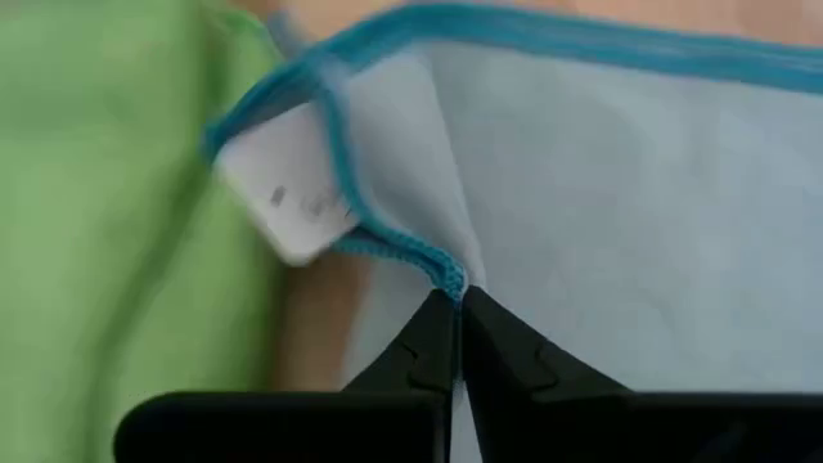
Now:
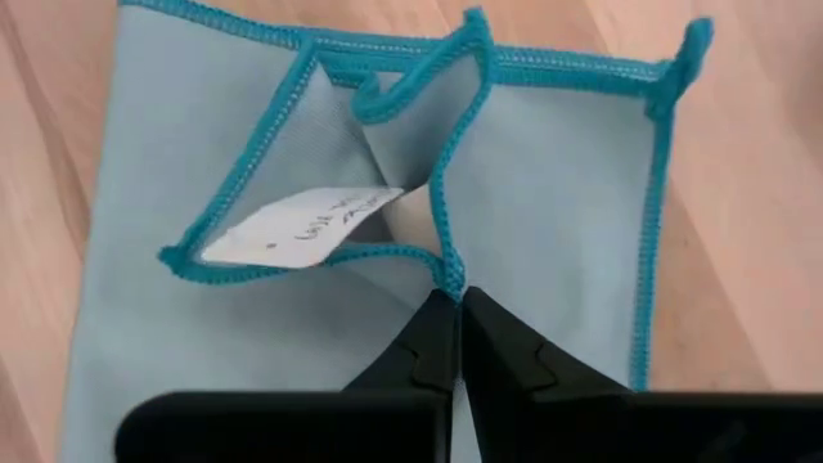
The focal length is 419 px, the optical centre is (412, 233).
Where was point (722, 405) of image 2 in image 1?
on the gripper
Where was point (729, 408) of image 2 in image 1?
on the gripper
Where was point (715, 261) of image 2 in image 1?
out of view
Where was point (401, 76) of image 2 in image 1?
out of view
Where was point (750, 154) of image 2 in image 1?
out of view
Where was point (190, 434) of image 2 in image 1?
on the gripper
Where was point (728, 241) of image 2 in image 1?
out of view
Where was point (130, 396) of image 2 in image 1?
hidden
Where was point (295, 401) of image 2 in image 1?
on the gripper
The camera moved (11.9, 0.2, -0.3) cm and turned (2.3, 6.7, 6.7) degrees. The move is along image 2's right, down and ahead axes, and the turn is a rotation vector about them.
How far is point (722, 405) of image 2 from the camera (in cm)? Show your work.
Match in image 1: it moves with the camera, so can't triangulate
Depth by eye ≈ 3.5 cm
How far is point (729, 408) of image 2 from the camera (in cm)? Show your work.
Match in image 1: it moves with the camera, so can't triangulate
Depth by eye ≈ 3.5 cm
